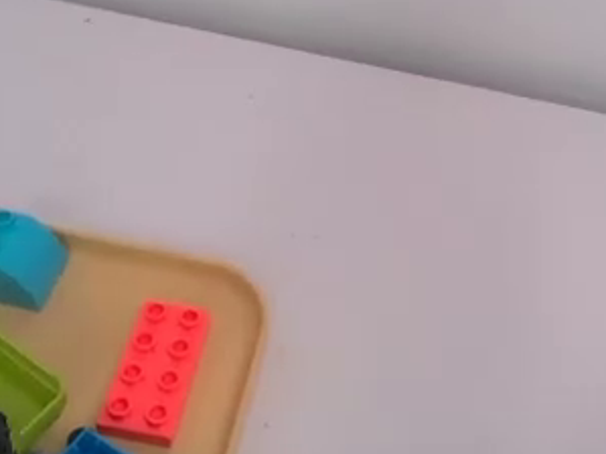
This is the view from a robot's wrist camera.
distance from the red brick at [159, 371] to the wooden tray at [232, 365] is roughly 3.4 cm
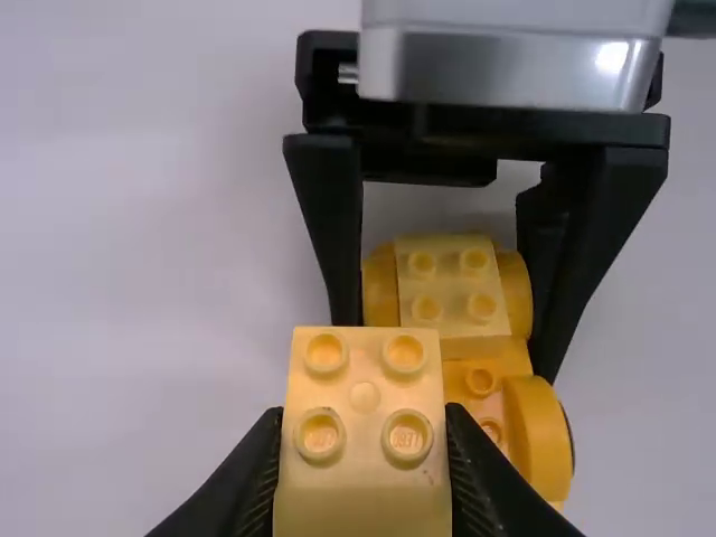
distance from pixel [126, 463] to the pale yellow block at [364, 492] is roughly 11.6 cm
